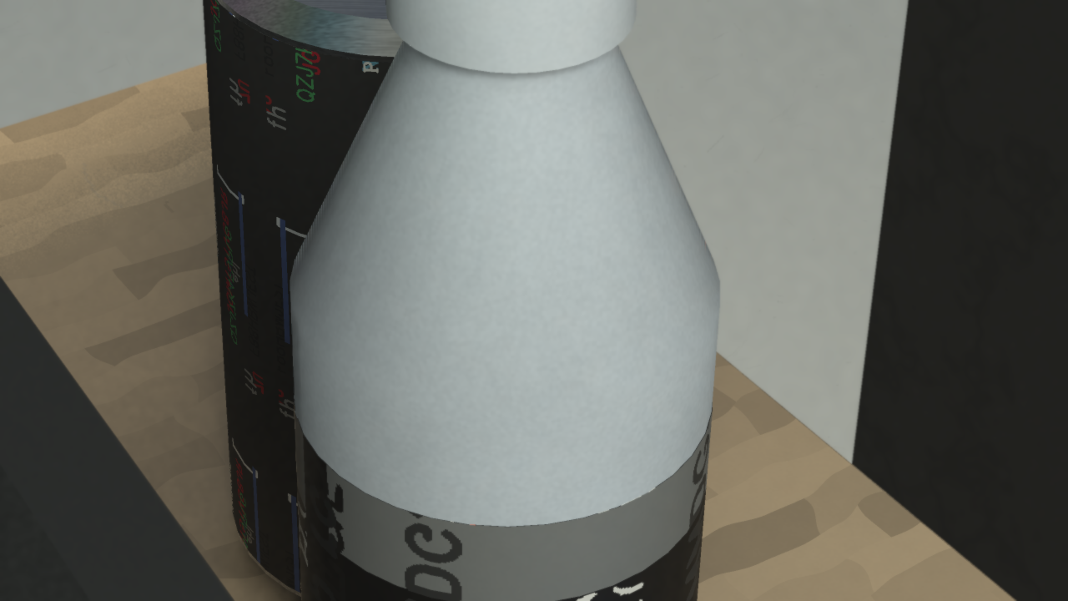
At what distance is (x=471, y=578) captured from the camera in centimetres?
33.5

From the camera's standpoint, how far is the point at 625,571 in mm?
341

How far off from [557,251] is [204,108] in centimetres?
29.9

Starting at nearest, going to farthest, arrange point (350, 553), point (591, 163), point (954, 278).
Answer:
1. point (591, 163)
2. point (350, 553)
3. point (954, 278)

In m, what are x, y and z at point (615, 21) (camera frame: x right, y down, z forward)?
(0.009, -0.032, 0.309)

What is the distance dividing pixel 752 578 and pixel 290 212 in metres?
0.118

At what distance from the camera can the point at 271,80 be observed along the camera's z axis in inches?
15.93

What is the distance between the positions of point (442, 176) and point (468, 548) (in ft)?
0.161

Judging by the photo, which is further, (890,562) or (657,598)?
(890,562)

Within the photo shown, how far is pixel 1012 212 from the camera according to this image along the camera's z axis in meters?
0.764

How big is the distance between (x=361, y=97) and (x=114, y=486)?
17.1cm

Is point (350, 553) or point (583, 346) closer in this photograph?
point (583, 346)

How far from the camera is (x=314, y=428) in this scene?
33.9 cm

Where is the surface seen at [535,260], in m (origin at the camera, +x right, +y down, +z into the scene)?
(0.000, -0.005, 0.315)

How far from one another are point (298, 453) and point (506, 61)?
0.234 feet

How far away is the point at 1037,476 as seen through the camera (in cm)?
79.5

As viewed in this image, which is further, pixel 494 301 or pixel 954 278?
pixel 954 278

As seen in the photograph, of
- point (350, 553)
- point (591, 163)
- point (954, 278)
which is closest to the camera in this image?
point (591, 163)

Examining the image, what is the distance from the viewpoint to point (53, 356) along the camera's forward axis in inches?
9.81

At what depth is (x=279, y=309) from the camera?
430 mm

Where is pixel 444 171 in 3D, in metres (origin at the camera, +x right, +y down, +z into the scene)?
(-0.011, -0.015, 0.314)

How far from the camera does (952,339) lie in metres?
0.808

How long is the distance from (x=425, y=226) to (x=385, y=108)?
1.6 centimetres
